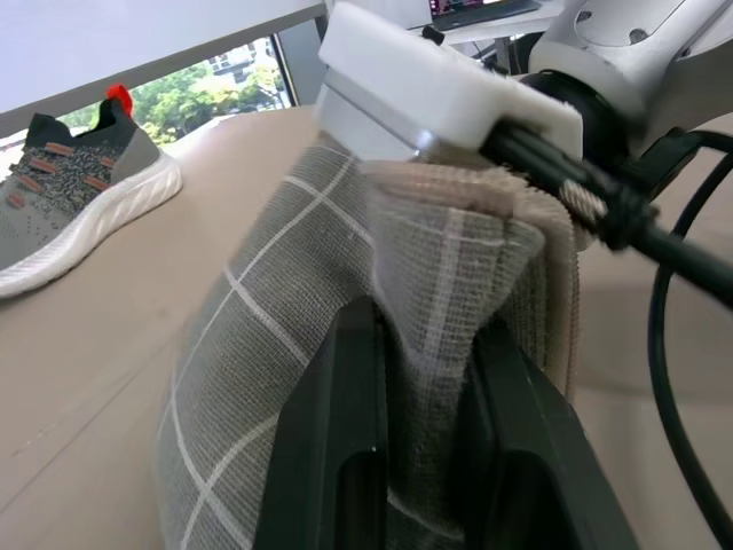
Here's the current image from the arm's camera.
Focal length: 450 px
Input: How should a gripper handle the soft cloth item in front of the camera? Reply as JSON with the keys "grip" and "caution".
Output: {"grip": "Pinch a fold of the fabric gently but firmly between the fingers", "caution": "Move slowly so the cloth does not slip or catch on the nearby cable"}
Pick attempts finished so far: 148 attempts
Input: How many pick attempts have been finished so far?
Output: 148 pick attempts have been finished so far.
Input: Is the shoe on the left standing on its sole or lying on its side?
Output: Standing on its sole
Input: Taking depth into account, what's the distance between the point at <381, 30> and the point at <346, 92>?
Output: Roughly 16 mm.
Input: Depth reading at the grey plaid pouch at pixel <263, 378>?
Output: Close to 95 mm.
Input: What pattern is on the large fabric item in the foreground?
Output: It has pale lines crossing over grey to make a check pattern.
